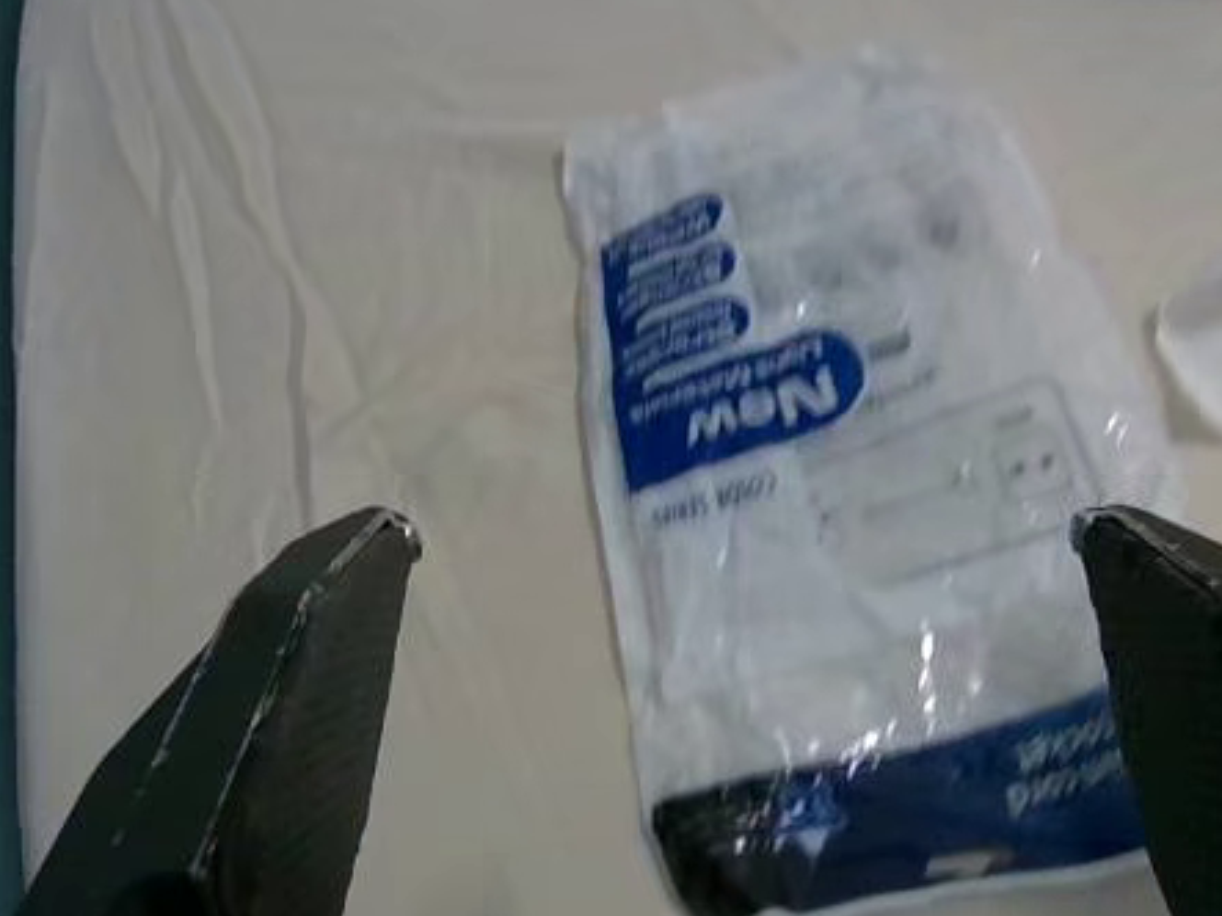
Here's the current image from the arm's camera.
> Hey, how wide's the plastic bag at (842, 489)? Reply in plain English.
Close to 185 mm.
> Camera distance of the plastic bag at (842, 489)? Reply in plain English.
It's 369 mm away.
